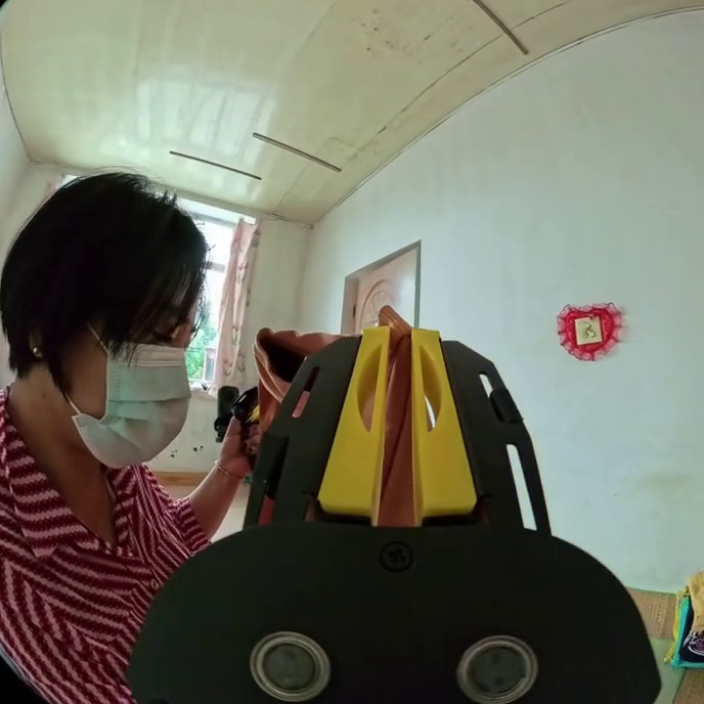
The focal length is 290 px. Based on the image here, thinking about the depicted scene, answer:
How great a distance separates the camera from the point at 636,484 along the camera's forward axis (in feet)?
2.28

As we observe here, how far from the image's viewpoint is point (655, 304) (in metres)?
0.71

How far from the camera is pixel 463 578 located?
1.61 inches

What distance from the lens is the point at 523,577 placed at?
3.8 cm

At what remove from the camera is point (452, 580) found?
0.04 m

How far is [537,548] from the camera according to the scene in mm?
41

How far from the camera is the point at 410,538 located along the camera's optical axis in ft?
0.16

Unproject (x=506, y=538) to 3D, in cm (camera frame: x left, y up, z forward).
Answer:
(-2.9, -3.8, 4.5)

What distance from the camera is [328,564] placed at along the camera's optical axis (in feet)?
0.15

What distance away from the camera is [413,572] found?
0.04 m
